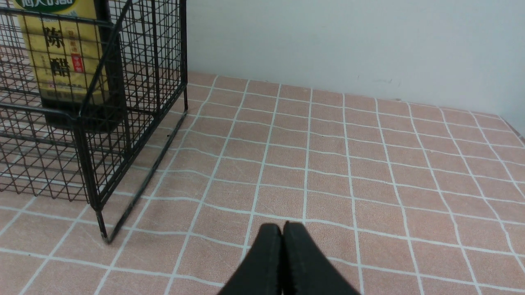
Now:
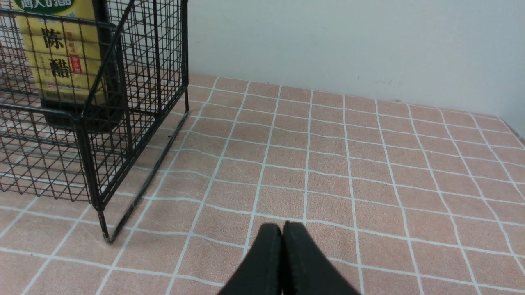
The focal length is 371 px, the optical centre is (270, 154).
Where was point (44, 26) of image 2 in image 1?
[43, 25]
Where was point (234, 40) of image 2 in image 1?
[234, 39]
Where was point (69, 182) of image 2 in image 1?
[66, 182]
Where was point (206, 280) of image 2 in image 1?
[205, 280]
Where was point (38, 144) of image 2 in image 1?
[36, 143]
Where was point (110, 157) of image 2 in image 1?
[108, 157]
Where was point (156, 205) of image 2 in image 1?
[155, 205]
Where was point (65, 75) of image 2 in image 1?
[66, 74]
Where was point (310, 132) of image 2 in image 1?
[309, 131]
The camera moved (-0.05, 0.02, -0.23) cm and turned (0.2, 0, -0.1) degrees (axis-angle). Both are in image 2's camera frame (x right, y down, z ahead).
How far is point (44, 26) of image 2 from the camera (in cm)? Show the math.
Same point in image 1: (43, 25)
Lens distortion: small
Corrected for the turn = (43, 25) rotated by (-0.2, 0, 0.1) degrees = (43, 26)
Disparity in x = 43 - 44 = -1 px, too small to triangulate
Depth by eye ~ 30.9 cm
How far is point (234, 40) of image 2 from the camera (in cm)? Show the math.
Same point in image 1: (234, 39)
Lens distortion: small
Corrected for the turn = (234, 39) rotated by (-0.2, 0, 0.1) degrees = (234, 40)
Disparity in x = 234 - 234 = 0 px, too small to triangulate
Depth by eye ~ 56.8 cm
